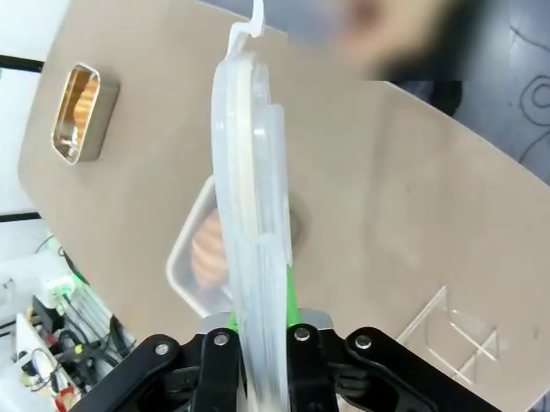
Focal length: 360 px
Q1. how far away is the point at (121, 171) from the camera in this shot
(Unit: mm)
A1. 645

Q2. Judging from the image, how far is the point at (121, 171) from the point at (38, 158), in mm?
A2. 407

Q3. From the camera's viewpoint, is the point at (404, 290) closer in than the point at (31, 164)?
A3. yes

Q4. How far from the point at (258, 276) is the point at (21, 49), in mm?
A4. 1600

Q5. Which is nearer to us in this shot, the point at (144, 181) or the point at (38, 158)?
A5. point at (144, 181)

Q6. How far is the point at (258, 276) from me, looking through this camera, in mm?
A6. 105

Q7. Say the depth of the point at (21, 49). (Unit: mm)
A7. 1130

